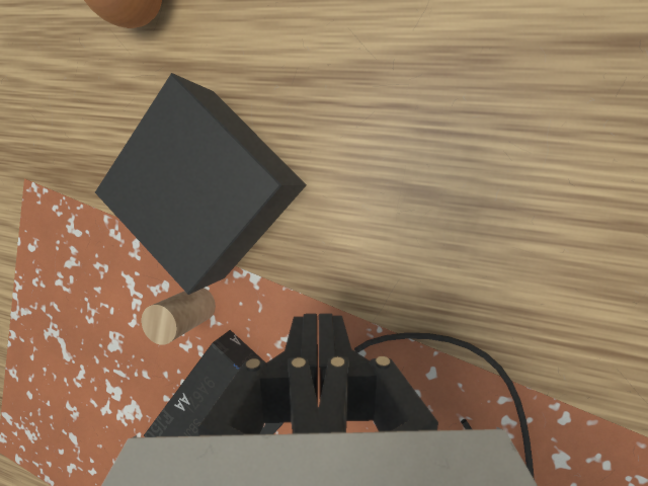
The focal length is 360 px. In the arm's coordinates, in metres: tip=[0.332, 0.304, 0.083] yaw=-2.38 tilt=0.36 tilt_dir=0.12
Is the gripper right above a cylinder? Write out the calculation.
Cylinder: at (177, 315)
Spot straight below the gripper: (347, 294)
Error right in the image ≈ -0.092 m
Error up in the image ≈ -0.008 m
Image right, in the arm's axes = (cos(yaw), sin(yaw)) = (cos(-2.38), sin(-2.38)) = (-0.724, -0.690)
Image up, in the arm's axes = (-sin(yaw), cos(yaw)) = (0.690, -0.724)
Move = error right * image right + error up * image up = -0.092 * (-0.724, -0.690) + (-0.008) * (0.690, -0.724) = (0.061, 0.069) m
Target = tip + move = (0.332, 0.304) + (0.061, 0.069) = (0.393, 0.373) m
Length of the move = sqrt(0.061^2 + 0.069^2) = 0.092 m
Lined up (within 0.02 m)? 0.092 >= 0.02, so no
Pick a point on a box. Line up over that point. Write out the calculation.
Box: at (196, 184)
Spot straight below the gripper: (347, 294)
Error right in the image ≈ -0.071 m
Error up in the image ≈ 0.065 m
Image right, in the arm's axes = (cos(yaw), sin(yaw)) = (cos(-2.38), sin(-2.38)) = (-0.724, -0.690)
Image up, in the arm's axes = (-sin(yaw), cos(yaw)) = (0.690, -0.724)
Move = error right * image right + error up * image up = -0.071 * (-0.724, -0.690) + 0.065 * (0.690, -0.724) = (0.096, 0.002) m
Target = tip + move = (0.332, 0.304) + (0.096, 0.002) = (0.428, 0.306) m
Length of the move = sqrt(0.096^2 + 0.002^2) = 0.096 m
Already lined up (within 0.02 m)? 0.096 >= 0.02, so no
